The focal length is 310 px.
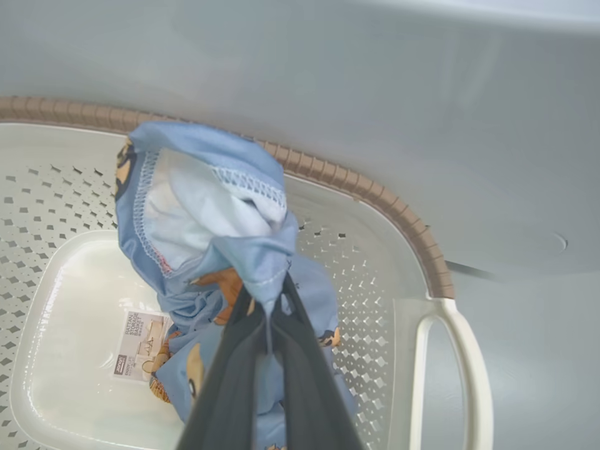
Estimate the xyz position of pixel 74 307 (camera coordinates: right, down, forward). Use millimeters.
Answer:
(-160, 59, 196)

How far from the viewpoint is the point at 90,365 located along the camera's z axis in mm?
193

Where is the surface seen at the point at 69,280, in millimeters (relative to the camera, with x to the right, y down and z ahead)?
(-164, 40, 197)

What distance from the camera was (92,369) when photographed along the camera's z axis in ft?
0.633

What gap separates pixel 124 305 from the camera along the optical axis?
0.209 meters

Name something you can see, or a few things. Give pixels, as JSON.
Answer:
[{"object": "clothes", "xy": [201, 205]}]

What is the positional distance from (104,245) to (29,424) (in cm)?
12.7

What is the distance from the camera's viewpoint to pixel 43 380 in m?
0.180

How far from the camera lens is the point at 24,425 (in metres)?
0.166

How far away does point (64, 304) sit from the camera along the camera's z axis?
194mm

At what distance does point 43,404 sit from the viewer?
0.177 m

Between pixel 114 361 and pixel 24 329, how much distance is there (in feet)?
0.214

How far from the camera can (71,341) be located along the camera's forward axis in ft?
0.628
